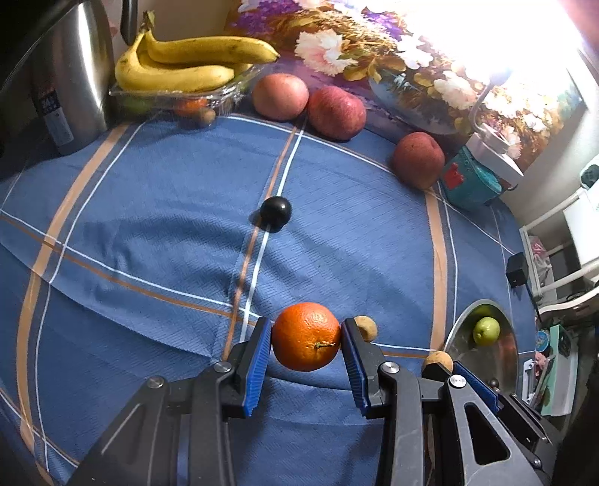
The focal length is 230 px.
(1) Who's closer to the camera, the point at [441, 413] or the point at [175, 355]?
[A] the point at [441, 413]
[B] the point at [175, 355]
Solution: A
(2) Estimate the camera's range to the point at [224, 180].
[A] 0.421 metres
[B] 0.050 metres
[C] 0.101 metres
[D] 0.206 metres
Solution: D
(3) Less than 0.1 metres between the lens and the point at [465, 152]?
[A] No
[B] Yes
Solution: A
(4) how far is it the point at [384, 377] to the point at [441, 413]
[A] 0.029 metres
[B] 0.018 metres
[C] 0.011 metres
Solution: A
